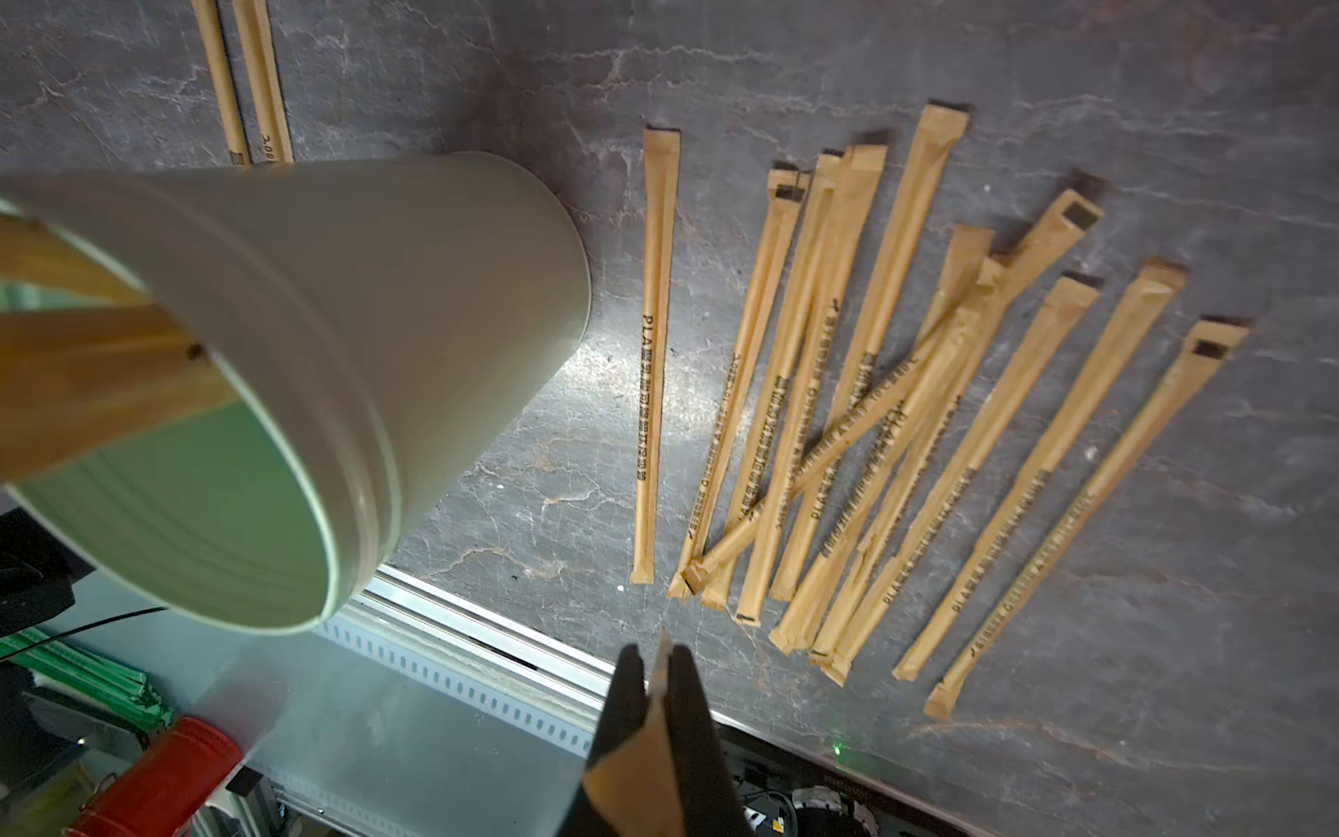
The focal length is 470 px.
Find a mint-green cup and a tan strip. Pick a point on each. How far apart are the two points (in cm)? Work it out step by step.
Mint-green cup: pixel (379, 291), depth ~ 11.5 cm
Tan strip: pixel (657, 141), depth ~ 19.2 cm
Gap across the image ~ 10.1 cm
Depth gap = 19.2 - 11.5 = 7.7 cm
Distance = sqrt(gap across the image**2 + depth gap**2) = sqrt(10.1**2 + 7.7**2) = 12.7 cm
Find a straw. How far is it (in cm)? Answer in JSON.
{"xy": [1160, 283], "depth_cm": 17.3}
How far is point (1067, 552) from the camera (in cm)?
23.3
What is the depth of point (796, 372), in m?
0.223
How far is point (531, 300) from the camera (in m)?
0.175
